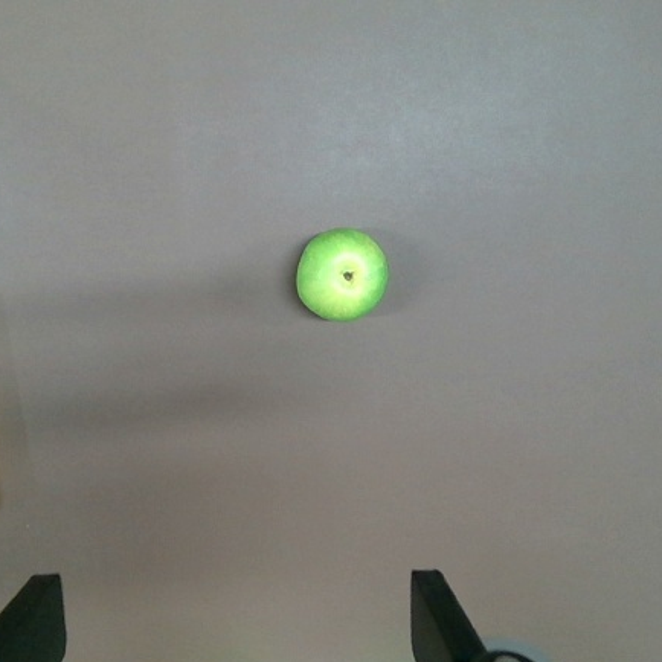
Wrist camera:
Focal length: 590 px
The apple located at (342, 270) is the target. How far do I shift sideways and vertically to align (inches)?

Right: 2.7 inches, up: 4.0 inches

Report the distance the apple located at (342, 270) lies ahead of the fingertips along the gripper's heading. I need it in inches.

13.3 inches

